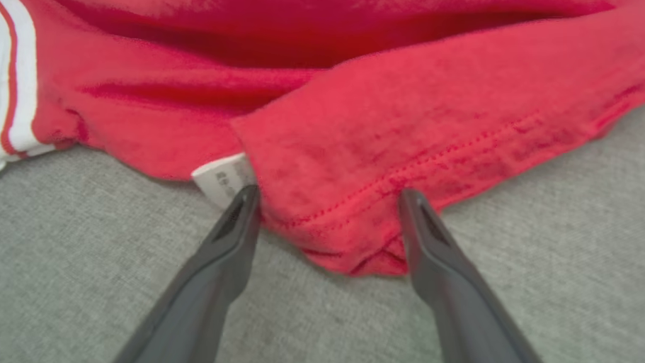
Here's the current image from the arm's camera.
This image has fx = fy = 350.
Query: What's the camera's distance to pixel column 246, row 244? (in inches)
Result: Around 3.4 in
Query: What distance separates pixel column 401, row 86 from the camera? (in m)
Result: Around 0.109 m
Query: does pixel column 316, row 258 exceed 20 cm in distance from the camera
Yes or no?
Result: No
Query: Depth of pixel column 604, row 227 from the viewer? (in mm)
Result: Around 106 mm
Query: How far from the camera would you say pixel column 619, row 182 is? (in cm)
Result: Around 11.5 cm
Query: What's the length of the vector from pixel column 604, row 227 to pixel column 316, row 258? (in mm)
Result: Around 93 mm
